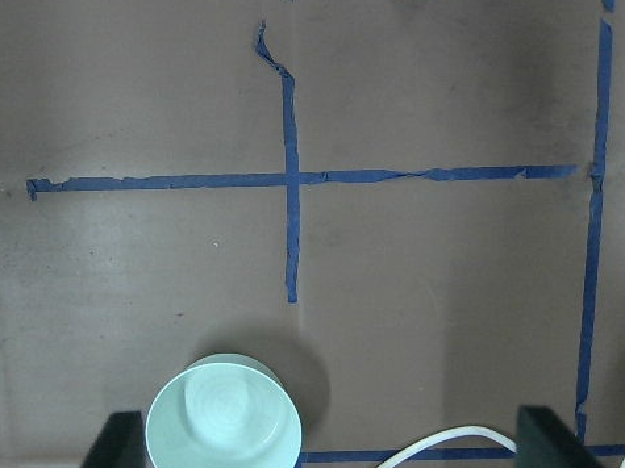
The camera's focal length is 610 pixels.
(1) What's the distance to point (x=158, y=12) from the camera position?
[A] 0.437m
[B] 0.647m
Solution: [A]
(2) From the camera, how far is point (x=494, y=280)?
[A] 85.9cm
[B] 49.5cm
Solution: [B]
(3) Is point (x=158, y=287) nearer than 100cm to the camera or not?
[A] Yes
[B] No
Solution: [A]
